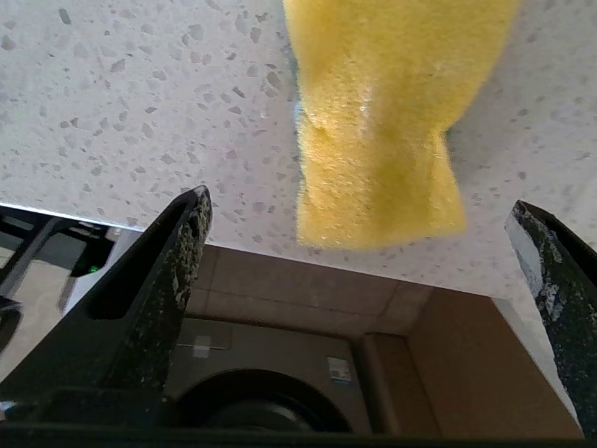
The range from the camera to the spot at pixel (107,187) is 5.4 inches.
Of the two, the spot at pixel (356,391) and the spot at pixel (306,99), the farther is the spot at pixel (356,391).
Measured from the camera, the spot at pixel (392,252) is 6.4 inches away.
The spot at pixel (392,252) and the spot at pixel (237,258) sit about 37.9 inches from each other.
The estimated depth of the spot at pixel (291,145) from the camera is 5.3 inches.
